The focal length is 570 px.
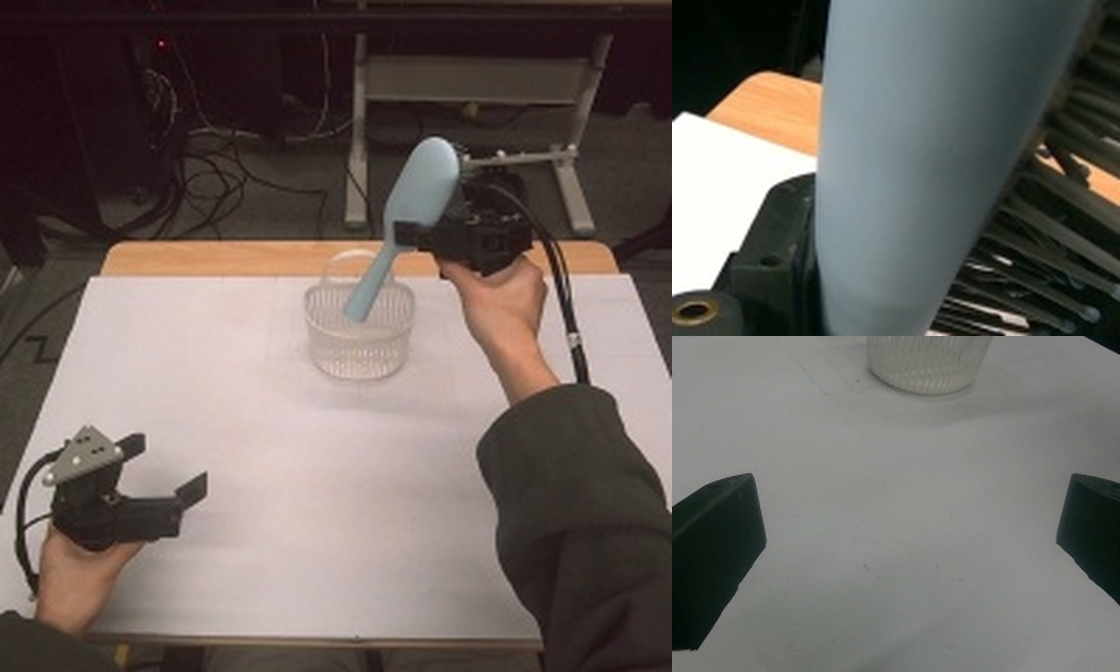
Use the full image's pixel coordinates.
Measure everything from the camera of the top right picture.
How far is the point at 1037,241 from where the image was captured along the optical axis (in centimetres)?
7.7

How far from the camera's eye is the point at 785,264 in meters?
0.076

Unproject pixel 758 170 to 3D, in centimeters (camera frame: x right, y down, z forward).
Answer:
(-11.7, 0.3, 48.3)

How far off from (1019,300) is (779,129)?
0.481m

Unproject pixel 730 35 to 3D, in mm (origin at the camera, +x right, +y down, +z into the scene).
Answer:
(-390, -311, 1342)

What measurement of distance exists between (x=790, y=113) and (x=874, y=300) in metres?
0.502

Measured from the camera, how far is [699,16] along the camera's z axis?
124.7 centimetres

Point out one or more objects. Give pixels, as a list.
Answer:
- handle (917, 154)

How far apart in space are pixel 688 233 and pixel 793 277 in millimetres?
404

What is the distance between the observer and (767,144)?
50.5 centimetres

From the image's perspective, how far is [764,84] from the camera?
23.88 inches

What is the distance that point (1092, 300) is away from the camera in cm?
7.8

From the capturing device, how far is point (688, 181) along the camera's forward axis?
0.495 m

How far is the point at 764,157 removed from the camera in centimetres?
49.2
